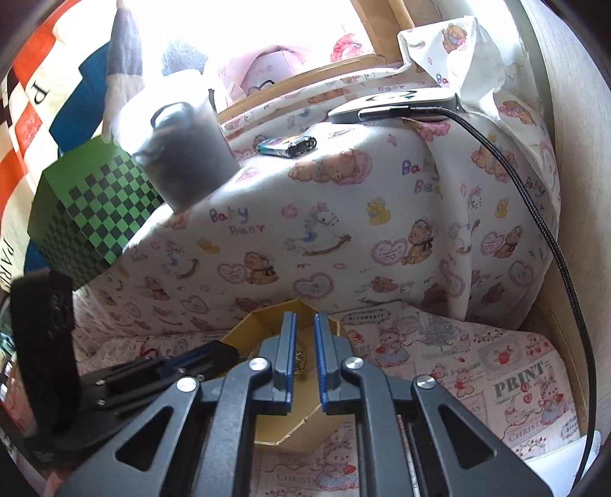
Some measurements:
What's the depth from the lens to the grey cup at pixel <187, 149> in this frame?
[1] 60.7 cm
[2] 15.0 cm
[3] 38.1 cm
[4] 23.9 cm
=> 2
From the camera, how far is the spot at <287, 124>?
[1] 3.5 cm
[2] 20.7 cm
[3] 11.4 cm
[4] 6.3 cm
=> 2
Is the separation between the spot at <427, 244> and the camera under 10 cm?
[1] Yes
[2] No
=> 2
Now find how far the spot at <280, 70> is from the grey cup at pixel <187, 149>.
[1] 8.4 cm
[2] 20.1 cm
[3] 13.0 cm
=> 2
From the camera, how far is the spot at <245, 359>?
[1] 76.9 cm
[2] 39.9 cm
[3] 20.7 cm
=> 3
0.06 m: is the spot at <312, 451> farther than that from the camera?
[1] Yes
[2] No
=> 1
